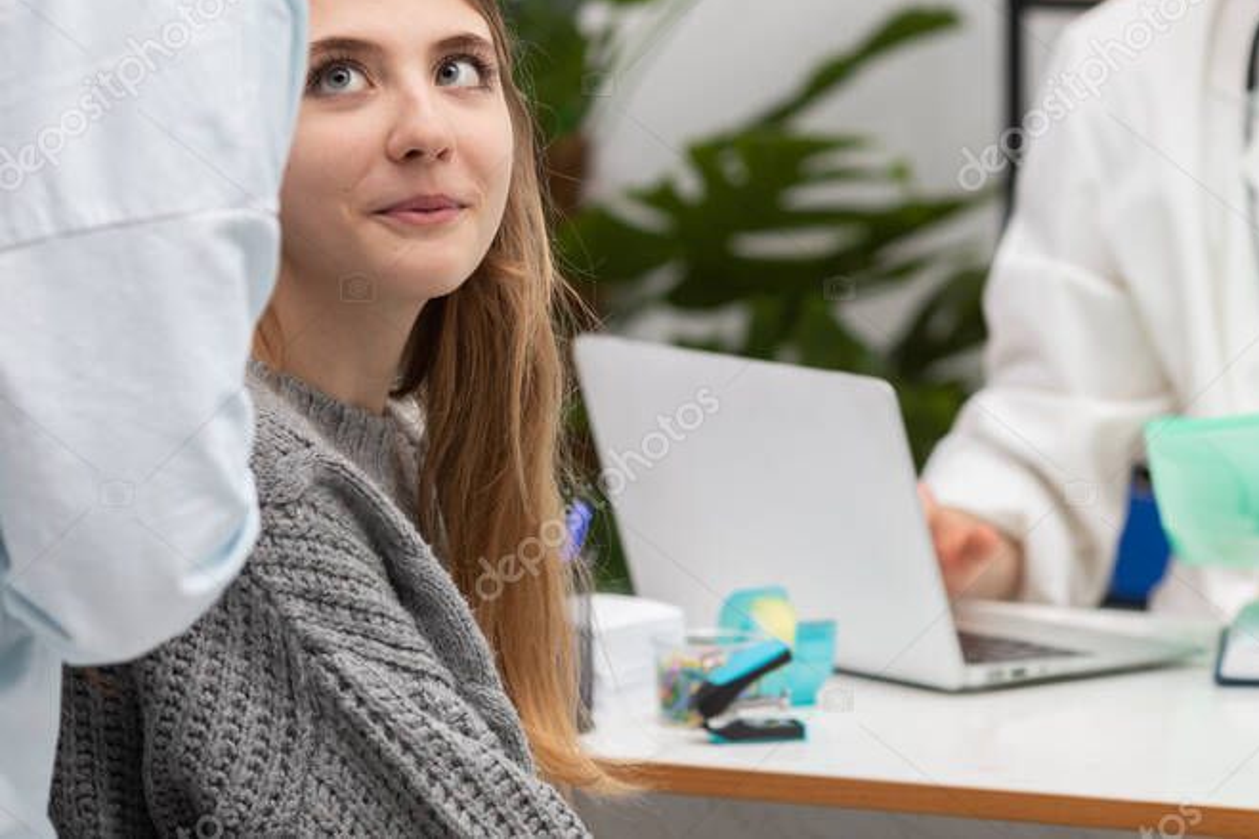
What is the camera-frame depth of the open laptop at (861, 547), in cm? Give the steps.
Opposite edges: (612, 520), (1210, 640)
Physical span across the line of sight ≈ 38.4 cm
Apparent span = √((1210 − 612)² + (640 − 520)²) = 610 px
Focal length ≈ 5530 px
Depth = focal length × physical span / apparent span = 5530 × 38.4 / 610 = 348.1 cm
